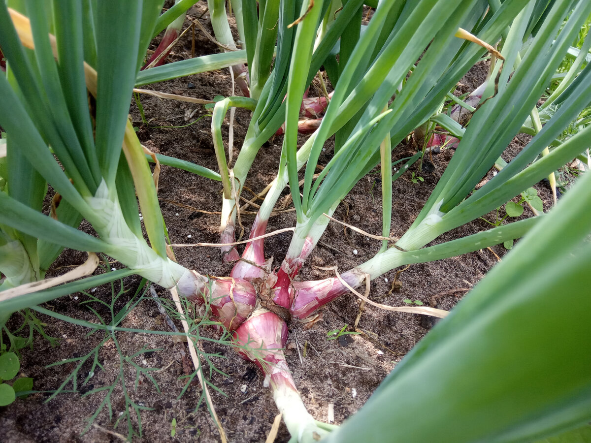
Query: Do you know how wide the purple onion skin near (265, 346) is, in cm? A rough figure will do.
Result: around 3 cm
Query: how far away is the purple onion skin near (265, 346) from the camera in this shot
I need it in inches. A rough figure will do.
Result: around 11 in
